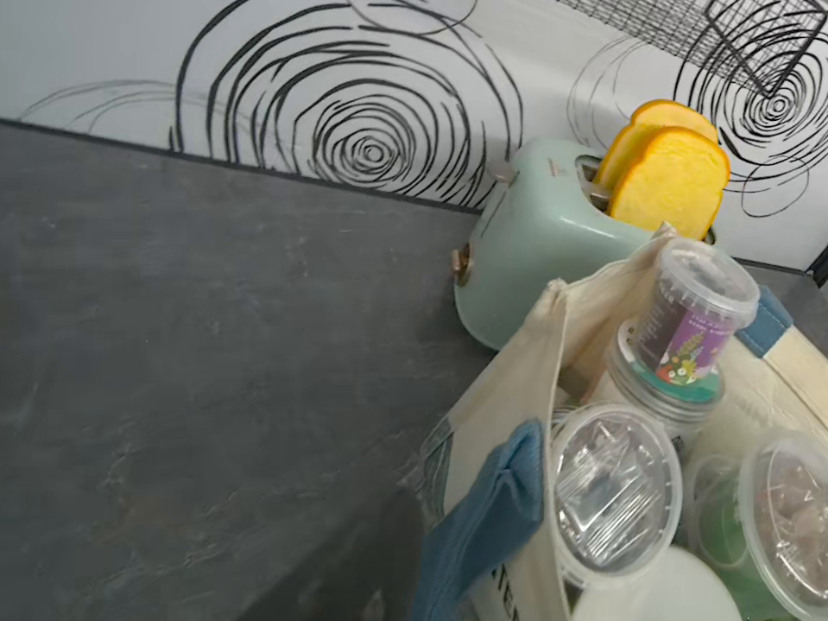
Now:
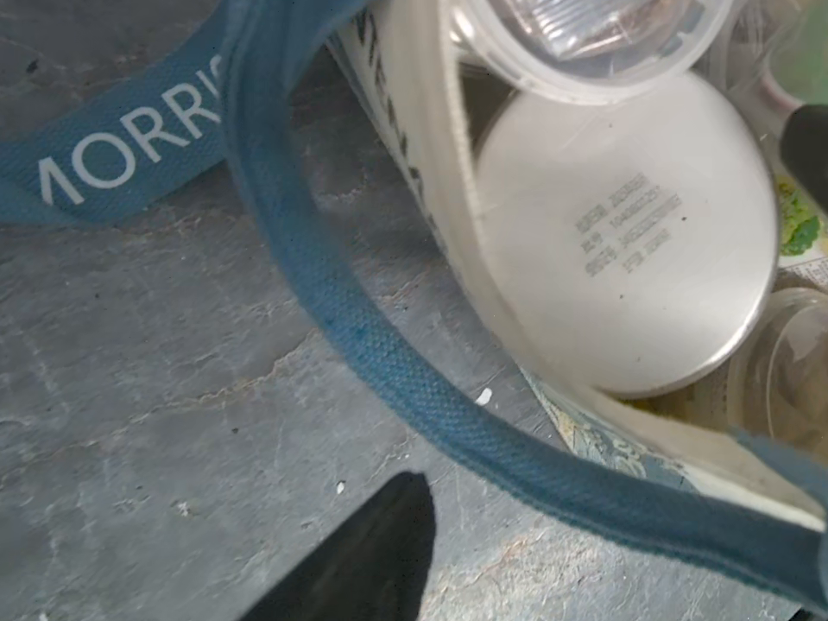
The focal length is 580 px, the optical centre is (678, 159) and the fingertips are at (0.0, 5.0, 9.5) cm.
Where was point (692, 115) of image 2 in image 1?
[680, 576]
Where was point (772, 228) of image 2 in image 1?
out of view
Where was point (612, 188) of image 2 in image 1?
out of view
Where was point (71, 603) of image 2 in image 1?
out of view
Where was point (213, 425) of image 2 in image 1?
out of view
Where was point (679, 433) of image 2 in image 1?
out of view
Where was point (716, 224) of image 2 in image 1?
out of view
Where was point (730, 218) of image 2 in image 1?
out of view
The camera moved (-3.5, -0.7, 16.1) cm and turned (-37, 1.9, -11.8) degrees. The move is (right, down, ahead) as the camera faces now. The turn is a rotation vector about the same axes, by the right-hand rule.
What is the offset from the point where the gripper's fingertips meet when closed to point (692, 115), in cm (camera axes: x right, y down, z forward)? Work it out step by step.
Match in image 1: (680, 576)
Lens distortion: small, but non-square pixels can throw off triangulation
Depth by eye ~ 17.6 cm
Right of the camera = (x - centre x) * depth / focal length = (692 - 678) * 17.6 / 580 = 0.4 cm
Down from the camera = (y - centre y) * depth / focal length = (115 - 159) * 17.6 / 580 = -1.3 cm
From the fingertips = (right, down, depth) - fingertips = (0.4, -1.3, 17.6) - (0.0, 5.0, 9.5) = (0.4, -6.3, 8.1) cm
If I closed now, would that point be between the fingertips? no
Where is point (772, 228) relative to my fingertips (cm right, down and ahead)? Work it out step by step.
Match in image 1: out of view, so can't triangulate
Depth by eye ~ 18.4 cm
Right of the camera = (x - centre x) * depth / focal length = (772 - 678) * 18.4 / 580 = 3.0 cm
Down from the camera = (y - centre y) * depth / focal length = (228 - 159) * 18.4 / 580 = 2.2 cm
From the fingertips = (right, down, depth) - fingertips = (3.0, 2.2, 18.4) - (0.0, 5.0, 9.5) = (3.0, -2.8, 8.9) cm
If I closed now, would that point be between the fingertips? no
